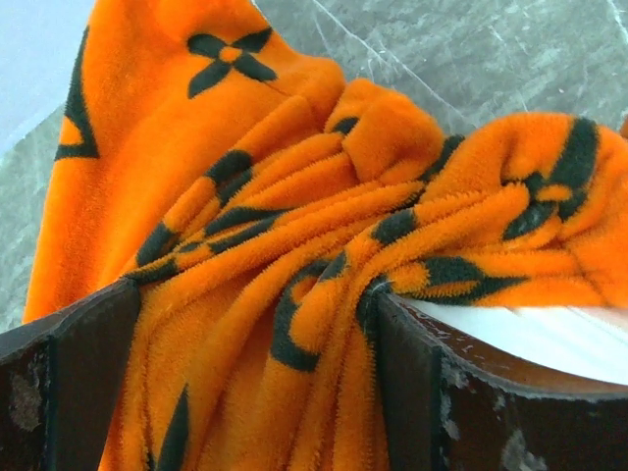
does the orange fabric at [263, 188] fall within 17 millimeters of gripper tips
True or false?
false
